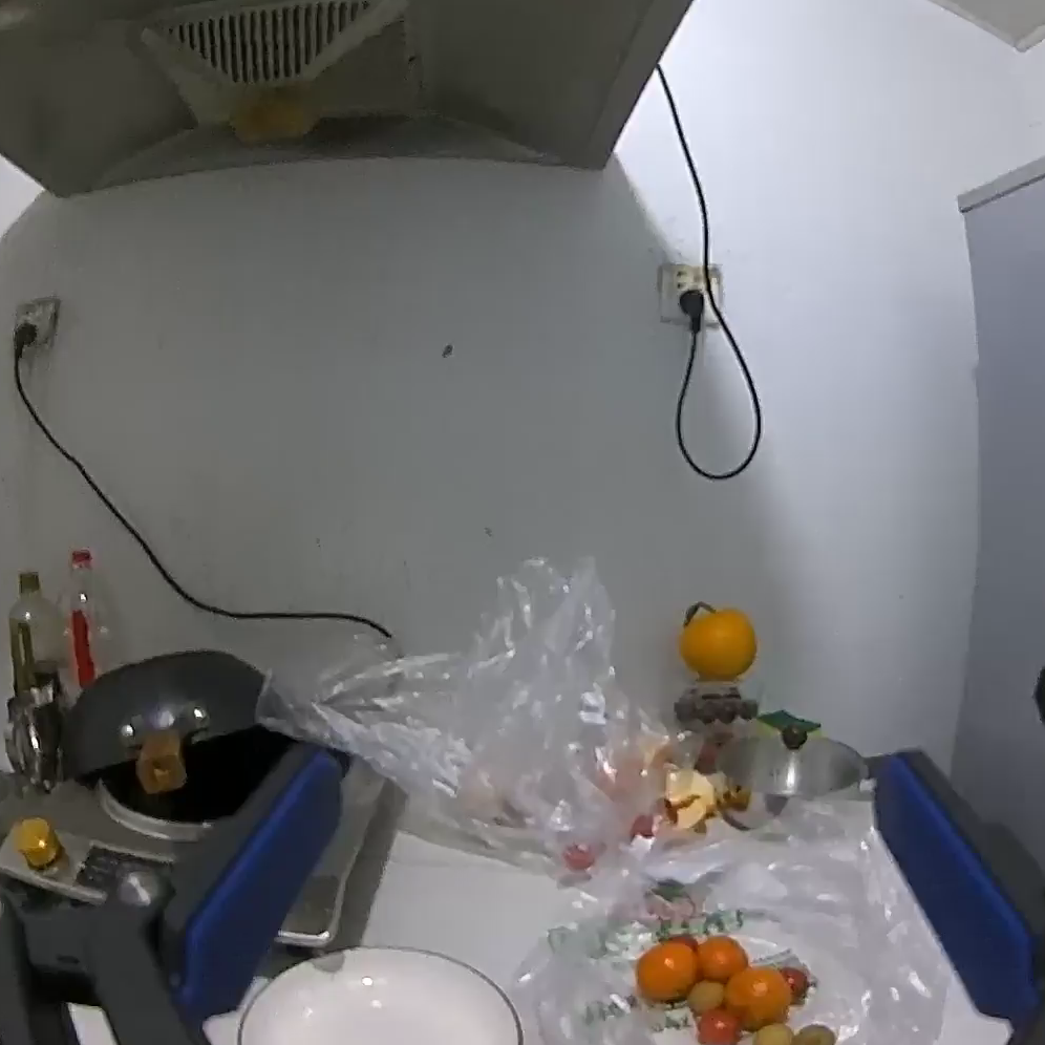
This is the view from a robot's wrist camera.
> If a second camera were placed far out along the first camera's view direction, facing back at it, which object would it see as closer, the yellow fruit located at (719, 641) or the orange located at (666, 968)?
The yellow fruit.
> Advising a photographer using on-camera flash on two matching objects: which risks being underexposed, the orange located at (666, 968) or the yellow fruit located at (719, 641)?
The yellow fruit.
